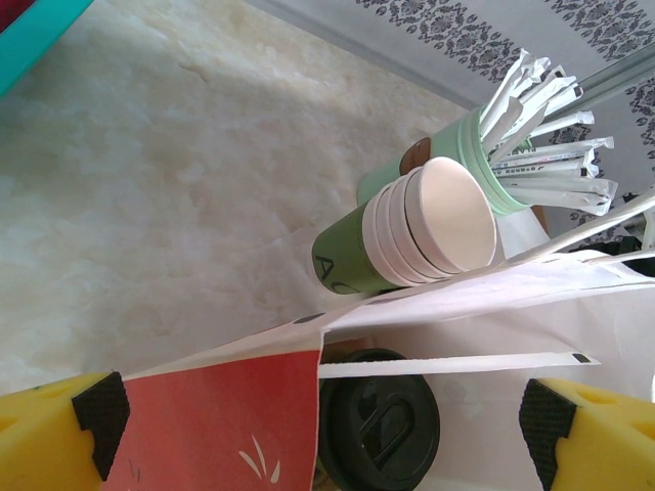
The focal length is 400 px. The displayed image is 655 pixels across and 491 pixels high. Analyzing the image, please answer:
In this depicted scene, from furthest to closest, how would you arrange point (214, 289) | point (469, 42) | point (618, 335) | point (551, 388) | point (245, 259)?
1. point (469, 42)
2. point (245, 259)
3. point (214, 289)
4. point (618, 335)
5. point (551, 388)

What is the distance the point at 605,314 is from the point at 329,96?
0.37 metres

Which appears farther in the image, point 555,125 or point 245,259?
point 555,125

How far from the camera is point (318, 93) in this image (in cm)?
46.8

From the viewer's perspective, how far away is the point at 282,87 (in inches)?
17.17

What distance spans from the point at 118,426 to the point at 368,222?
239 millimetres

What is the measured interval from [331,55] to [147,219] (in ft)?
1.06

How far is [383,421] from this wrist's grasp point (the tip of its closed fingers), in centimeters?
15.9

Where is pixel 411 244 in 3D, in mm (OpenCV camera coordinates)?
(62, -3, 276)

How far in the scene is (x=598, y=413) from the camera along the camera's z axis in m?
0.07

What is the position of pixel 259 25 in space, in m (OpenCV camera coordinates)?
(-0.067, -0.247, 0.440)

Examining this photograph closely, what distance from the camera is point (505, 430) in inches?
9.81

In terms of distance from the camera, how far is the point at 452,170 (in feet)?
1.00

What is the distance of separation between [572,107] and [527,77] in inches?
18.86

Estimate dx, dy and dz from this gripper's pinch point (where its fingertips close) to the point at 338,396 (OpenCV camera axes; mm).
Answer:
(9, 50, 137)

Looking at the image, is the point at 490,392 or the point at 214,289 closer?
the point at 490,392

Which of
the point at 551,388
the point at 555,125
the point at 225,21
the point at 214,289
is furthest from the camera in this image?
the point at 225,21

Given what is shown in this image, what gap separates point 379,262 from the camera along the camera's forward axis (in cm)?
30.3

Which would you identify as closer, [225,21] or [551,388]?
[551,388]

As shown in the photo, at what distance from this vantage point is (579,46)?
62.1 centimetres

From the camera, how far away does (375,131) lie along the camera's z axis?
0.51 meters

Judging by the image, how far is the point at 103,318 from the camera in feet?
0.91

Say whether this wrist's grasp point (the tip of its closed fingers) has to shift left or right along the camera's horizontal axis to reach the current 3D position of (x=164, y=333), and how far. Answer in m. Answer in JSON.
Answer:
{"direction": "left", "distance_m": 0.117}

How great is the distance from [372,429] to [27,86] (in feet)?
1.08

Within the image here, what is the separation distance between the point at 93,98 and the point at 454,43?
0.50m

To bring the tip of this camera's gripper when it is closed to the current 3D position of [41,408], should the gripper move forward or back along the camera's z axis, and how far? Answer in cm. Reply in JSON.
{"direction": "back", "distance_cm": 2.1}

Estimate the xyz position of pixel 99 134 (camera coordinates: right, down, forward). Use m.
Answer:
(-0.170, -0.088, 0.307)
